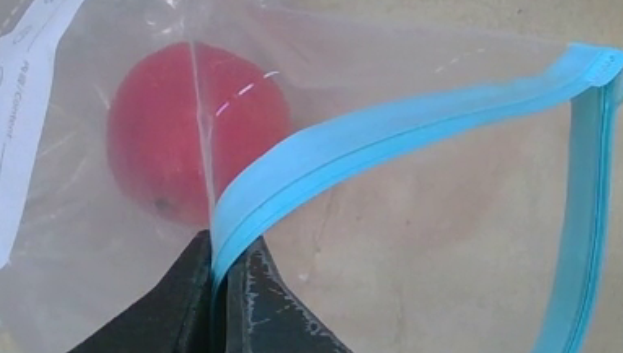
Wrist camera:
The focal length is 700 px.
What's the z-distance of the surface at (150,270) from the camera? 0.336 meters
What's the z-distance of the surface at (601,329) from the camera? 0.308 meters
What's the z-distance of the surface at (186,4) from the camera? 0.348 meters
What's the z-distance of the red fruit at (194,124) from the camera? 0.272 meters
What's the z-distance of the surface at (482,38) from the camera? 0.327 meters
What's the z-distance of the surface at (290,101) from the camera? 0.328 meters
